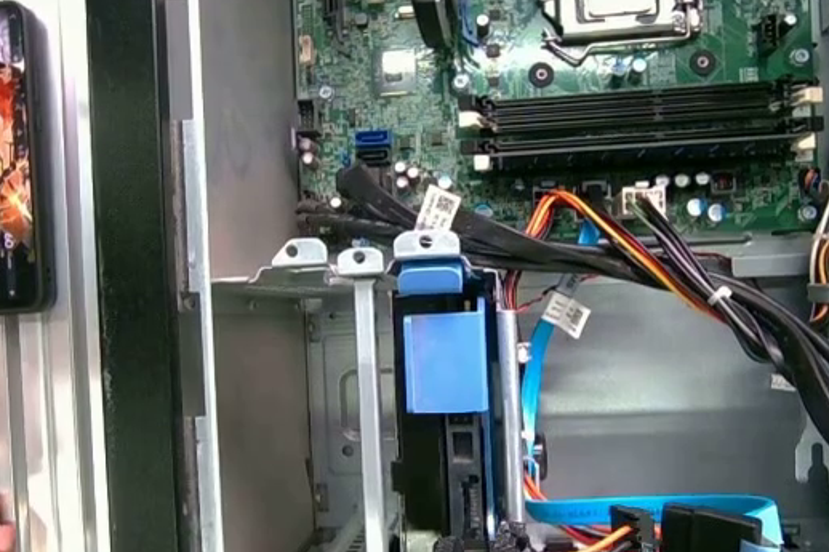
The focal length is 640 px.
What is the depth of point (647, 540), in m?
0.169
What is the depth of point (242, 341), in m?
0.242
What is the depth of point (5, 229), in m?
0.338
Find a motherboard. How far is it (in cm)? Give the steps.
Pixel: (496, 66)
Opposite edges: (298, 80), (813, 80)
Apparent span = 813 - 298 = 515 px
Actual span ~ 24.0 cm
Depth = focal length * actual span / apparent span = 640 * 24.0 / 515 = 29.8 cm
